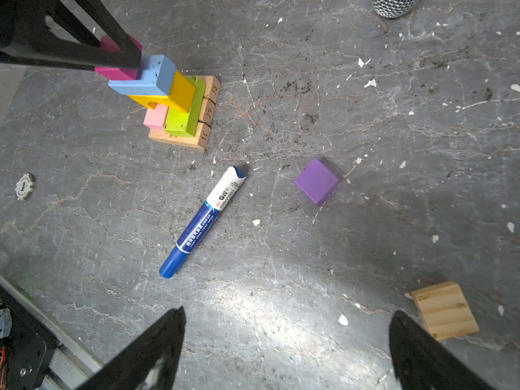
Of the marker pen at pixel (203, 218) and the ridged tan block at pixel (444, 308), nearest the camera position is the ridged tan block.
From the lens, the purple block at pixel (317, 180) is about 19.4 centimetres away.
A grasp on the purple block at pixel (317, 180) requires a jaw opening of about 3.1 centimetres.
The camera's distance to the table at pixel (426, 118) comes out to 19.0 centimetres.
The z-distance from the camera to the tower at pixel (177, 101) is 21.4 centimetres.
